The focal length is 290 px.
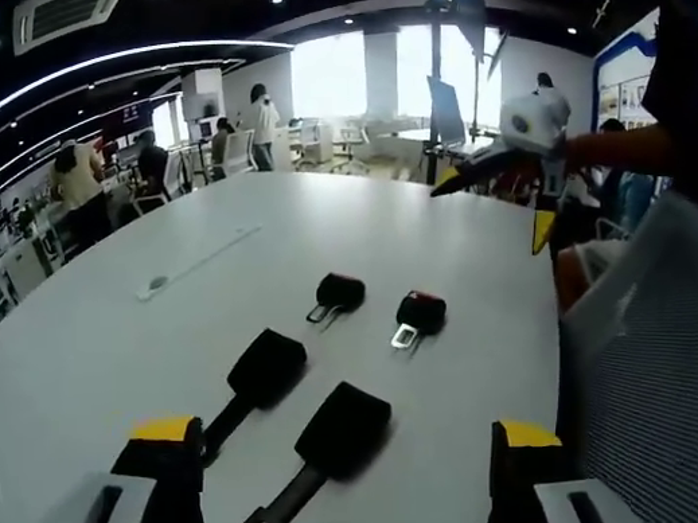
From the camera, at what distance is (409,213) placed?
0.600 metres

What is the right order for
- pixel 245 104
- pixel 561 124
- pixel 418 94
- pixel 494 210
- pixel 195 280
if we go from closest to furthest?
pixel 561 124, pixel 195 280, pixel 494 210, pixel 418 94, pixel 245 104

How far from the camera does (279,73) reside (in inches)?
171.95

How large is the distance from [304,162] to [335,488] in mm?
4274

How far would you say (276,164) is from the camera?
3411mm

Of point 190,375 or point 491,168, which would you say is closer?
point 190,375

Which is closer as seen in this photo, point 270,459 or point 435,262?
point 270,459

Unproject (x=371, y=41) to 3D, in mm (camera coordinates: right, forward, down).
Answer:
(372, 3432, -3439)

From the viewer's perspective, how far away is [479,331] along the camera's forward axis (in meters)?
0.300

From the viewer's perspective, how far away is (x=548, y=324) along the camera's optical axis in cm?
29.6

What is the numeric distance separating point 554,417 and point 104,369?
52.4 centimetres

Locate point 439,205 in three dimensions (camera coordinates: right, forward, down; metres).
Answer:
(0.212, 0.641, -0.135)

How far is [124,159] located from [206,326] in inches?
134.31

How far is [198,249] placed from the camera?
1.691ft

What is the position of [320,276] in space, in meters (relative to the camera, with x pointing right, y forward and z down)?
(-0.041, 0.412, 0.021)

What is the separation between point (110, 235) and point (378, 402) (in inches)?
36.65

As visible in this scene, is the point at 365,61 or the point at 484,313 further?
the point at 365,61

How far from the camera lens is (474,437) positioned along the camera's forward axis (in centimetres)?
19.3

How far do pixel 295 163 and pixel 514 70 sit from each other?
11.229 ft

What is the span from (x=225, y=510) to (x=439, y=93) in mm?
1109

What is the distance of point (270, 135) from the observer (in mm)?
3237

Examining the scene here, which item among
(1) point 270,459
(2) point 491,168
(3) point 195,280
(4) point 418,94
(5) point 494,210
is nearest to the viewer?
(1) point 270,459

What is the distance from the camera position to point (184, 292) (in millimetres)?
390
